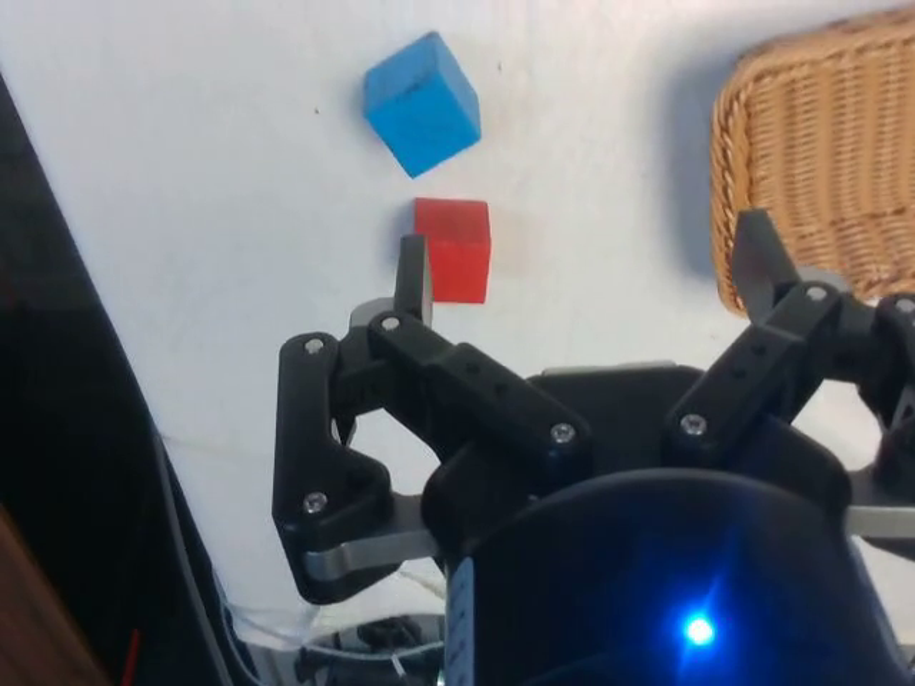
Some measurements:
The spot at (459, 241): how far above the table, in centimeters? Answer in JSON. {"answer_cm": 4.5}
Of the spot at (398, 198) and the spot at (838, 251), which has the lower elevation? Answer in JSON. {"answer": "spot at (398, 198)"}
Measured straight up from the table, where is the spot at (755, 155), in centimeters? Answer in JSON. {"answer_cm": 1.6}
